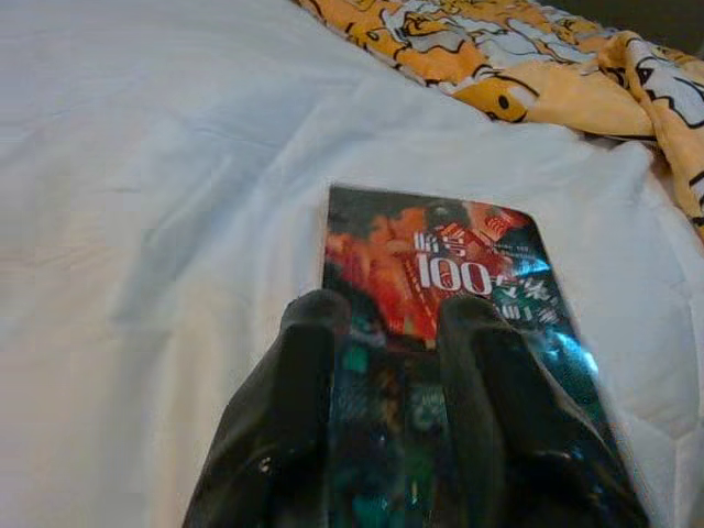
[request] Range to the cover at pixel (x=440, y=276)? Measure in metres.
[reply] 0.260
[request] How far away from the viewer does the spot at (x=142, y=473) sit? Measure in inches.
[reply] 6.2
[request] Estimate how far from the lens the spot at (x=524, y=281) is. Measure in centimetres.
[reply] 26.9
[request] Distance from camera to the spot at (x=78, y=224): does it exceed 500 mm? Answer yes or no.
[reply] no
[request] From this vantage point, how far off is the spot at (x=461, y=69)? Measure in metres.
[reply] 0.521
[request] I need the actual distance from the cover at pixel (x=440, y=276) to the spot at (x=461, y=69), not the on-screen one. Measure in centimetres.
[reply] 35.7
